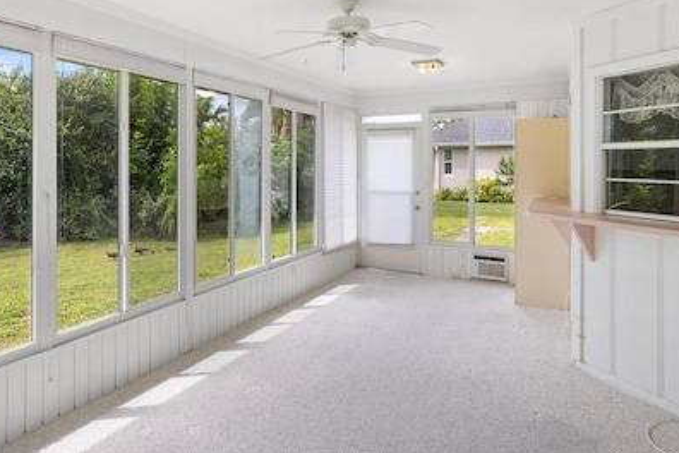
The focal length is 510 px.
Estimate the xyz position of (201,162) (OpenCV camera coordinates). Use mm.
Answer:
(-1161, -540, 4128)

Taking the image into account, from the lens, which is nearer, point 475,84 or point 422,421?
point 422,421

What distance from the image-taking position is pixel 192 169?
3.93 meters

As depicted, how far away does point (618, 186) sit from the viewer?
3628mm

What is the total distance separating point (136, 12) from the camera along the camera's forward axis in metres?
3.14

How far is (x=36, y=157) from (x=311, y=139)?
3.71m

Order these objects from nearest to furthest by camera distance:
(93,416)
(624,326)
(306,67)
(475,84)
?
(93,416), (624,326), (306,67), (475,84)

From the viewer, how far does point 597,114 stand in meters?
3.65

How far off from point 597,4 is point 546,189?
2.50 metres

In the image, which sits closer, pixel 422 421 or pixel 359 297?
pixel 422 421

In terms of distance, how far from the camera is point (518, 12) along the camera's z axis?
350 cm

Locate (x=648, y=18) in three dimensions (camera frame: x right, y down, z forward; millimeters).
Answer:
(1854, -1275, 3235)

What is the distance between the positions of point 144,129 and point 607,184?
3.23m

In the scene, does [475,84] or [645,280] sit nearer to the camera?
[645,280]

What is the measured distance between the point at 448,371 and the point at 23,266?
285 cm

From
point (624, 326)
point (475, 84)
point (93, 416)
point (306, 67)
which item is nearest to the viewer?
point (93, 416)

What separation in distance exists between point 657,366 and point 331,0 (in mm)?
2931

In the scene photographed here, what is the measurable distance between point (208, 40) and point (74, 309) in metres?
2.26

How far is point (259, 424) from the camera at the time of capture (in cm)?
293

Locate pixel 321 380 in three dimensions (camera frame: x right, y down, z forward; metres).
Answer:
(-0.14, 1.03, 3.57)

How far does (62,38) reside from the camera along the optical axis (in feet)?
8.98

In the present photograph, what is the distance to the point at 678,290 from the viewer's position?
3204mm

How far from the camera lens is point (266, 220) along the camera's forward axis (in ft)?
17.0
